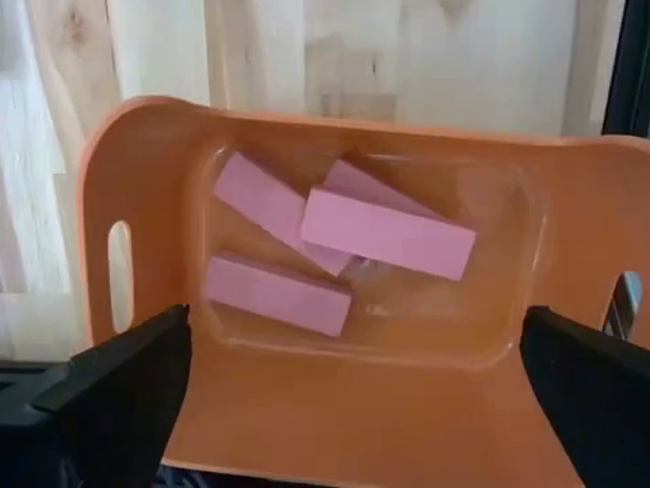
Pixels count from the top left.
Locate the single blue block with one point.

There isn't a single blue block in this view.

If you stretched a string from point [543, 134] straight to the orange bin seen at [587, 204], how long would it be? Tell me briefly.

About 1.7 inches apart.

